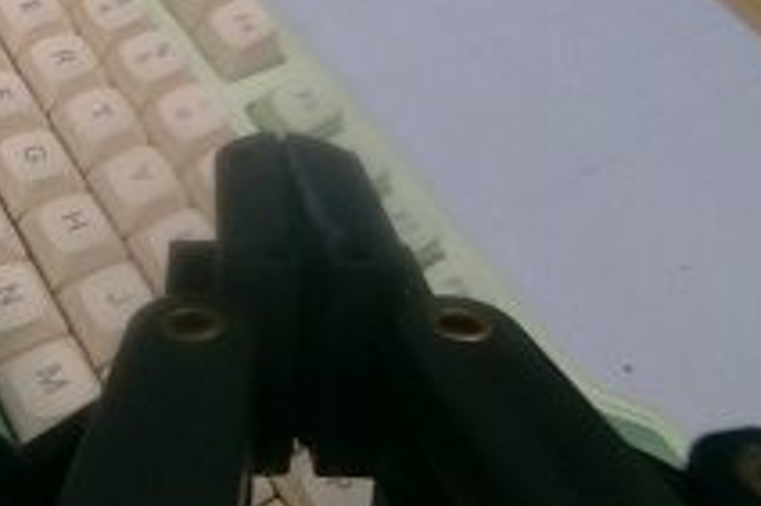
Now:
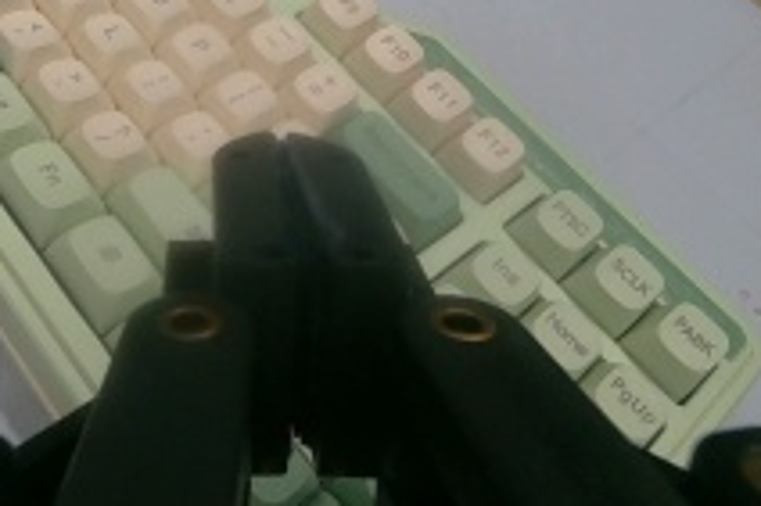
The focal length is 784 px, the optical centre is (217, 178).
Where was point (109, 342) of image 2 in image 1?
out of view
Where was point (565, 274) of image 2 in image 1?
out of view
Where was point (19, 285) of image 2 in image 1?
out of view
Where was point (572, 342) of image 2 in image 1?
out of view
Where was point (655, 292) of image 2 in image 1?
out of view
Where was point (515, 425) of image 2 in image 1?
on the gripper
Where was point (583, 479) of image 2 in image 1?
on the gripper
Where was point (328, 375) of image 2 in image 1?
on the gripper
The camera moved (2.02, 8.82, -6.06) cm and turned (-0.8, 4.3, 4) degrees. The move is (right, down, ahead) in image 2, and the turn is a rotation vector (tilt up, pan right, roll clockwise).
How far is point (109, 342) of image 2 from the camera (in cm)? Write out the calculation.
In image 1: out of view, so can't triangulate
Depth by eye: about 15.9 cm
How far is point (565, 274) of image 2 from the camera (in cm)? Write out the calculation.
In image 1: out of view, so can't triangulate
Depth by eye: about 19.3 cm
